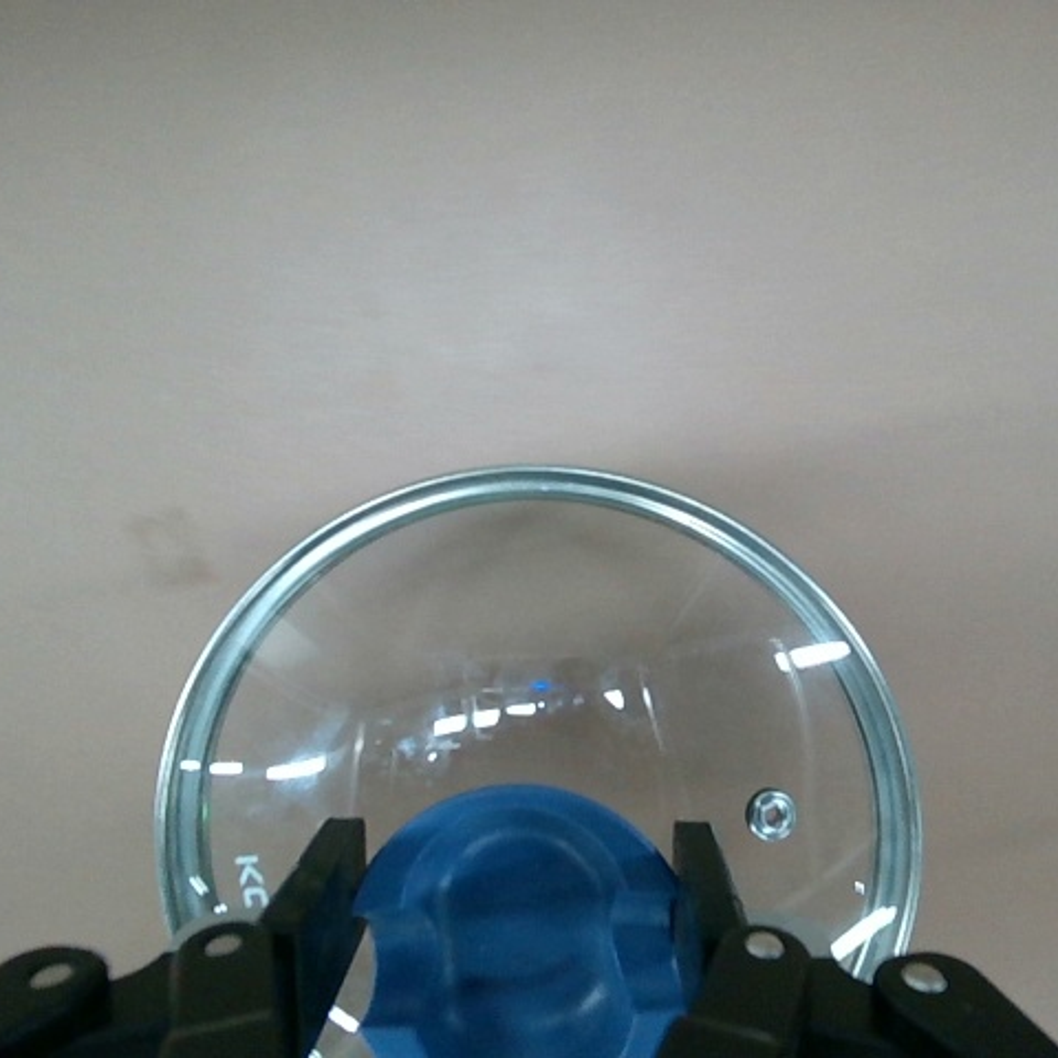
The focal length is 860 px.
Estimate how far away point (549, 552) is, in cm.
31.8
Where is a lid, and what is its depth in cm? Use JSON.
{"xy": [587, 633], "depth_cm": 32.1}
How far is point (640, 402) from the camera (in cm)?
31.3
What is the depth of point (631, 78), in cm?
29.8
